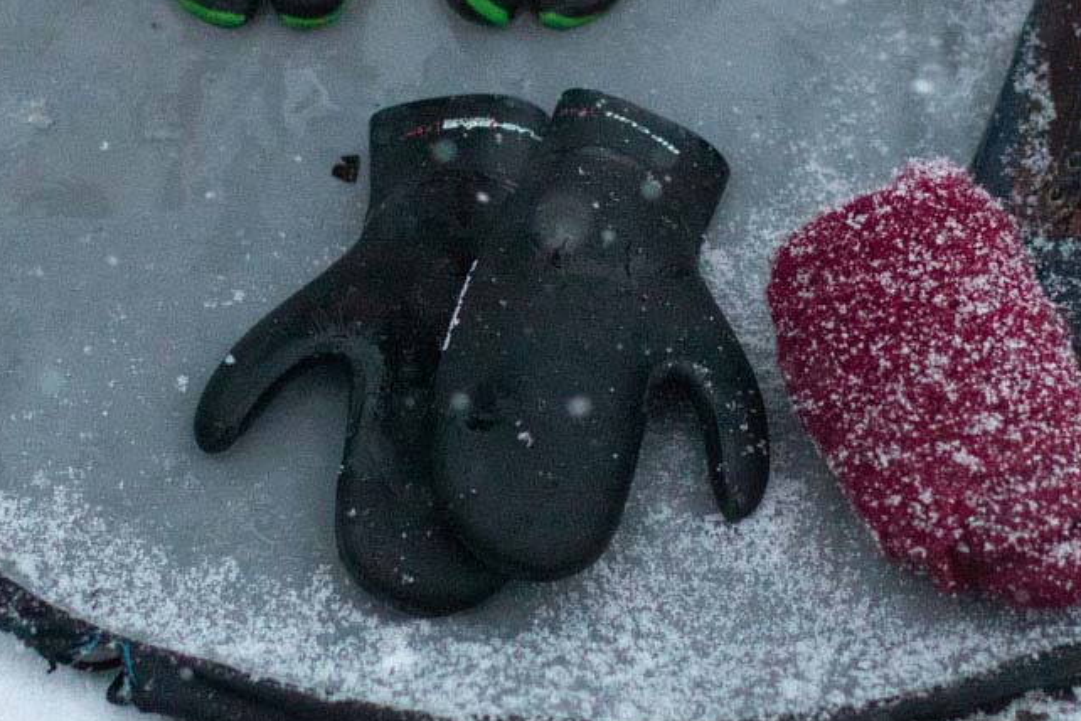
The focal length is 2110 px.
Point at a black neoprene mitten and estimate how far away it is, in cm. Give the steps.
Location: (394, 339)
Edges: (352, 575), (436, 103)
Size in pixels = √((436 − 352)² + (575 − 103)²) = 479 px
True size ≈ 19.2 cm
Distance = focal length × true size ÷ size in pixels = 2110 × 19.2 ÷ 479 = 84.6 cm
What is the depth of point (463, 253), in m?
0.865
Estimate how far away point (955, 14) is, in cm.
97.4
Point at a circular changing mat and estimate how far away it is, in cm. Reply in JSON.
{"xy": [191, 169], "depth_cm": 92.6}
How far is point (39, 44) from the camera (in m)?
0.965
